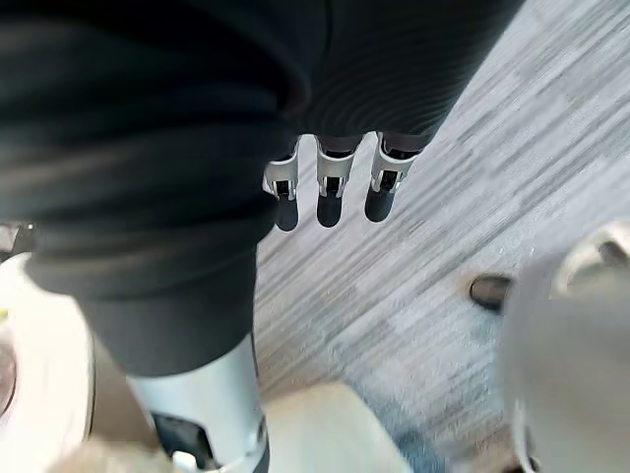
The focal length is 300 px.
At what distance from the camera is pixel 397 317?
1.888 feet

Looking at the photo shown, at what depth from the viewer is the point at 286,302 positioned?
67.4 centimetres

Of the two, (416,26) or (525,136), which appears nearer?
(416,26)

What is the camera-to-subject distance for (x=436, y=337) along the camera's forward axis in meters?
0.54

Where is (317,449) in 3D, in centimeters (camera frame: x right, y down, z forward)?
(1.1, 21.7, 32.1)

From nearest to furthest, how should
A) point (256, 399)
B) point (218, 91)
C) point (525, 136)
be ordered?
point (218, 91)
point (256, 399)
point (525, 136)

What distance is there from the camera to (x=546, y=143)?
530 millimetres

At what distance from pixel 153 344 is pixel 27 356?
72.8 cm

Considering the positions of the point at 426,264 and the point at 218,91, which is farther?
the point at 426,264

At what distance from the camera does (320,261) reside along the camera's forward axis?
0.66 m

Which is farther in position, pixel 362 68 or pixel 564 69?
pixel 564 69

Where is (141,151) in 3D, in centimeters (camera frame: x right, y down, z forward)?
(-2.3, -1.3, 4.0)

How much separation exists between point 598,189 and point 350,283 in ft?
1.47

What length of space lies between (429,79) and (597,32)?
2.541ft

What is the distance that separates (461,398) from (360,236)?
0.34m

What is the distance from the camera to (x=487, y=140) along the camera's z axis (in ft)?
1.87

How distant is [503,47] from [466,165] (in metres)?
0.25

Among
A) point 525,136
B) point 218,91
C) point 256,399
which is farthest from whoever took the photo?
point 525,136

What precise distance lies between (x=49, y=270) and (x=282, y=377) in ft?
2.16

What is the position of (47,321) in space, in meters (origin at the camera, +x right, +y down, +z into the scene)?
(-0.481, 0.134, 0.546)

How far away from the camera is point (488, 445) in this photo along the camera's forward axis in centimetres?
48.5

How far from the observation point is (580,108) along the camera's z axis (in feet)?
1.70

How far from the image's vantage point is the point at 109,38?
0.03 m
